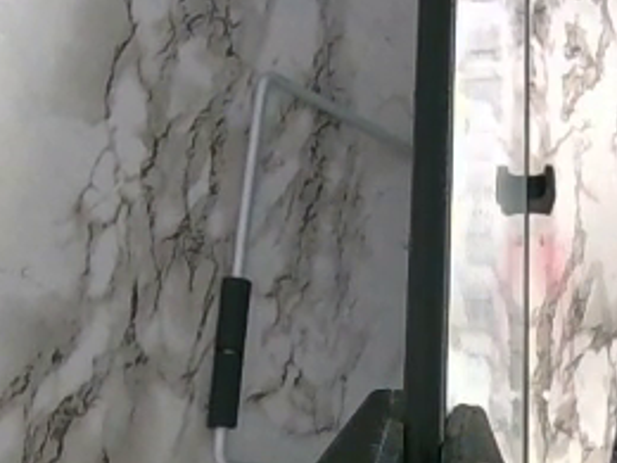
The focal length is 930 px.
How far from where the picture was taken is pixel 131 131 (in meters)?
0.326

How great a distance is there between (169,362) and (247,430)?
0.132 ft

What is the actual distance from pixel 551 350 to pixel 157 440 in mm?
245

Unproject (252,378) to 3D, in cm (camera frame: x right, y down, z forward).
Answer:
(-2.0, 5.4, 34.2)

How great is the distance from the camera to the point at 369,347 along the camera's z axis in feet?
1.265

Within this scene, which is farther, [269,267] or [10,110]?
[269,267]

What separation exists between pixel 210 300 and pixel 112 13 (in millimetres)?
101

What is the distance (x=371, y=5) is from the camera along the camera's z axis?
1.389 feet

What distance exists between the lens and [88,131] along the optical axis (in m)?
0.316

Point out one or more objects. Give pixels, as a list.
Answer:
- wire stand (243, 297)

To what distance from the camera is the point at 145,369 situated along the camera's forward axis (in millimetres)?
313

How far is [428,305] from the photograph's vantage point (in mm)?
140

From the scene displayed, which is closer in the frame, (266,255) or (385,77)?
(266,255)

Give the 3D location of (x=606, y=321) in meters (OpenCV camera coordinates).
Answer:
(0.173, 0.052, 0.522)

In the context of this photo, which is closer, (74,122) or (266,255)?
(74,122)

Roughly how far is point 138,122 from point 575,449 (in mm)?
292

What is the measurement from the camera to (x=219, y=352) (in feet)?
1.092

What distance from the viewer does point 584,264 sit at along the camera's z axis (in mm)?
517
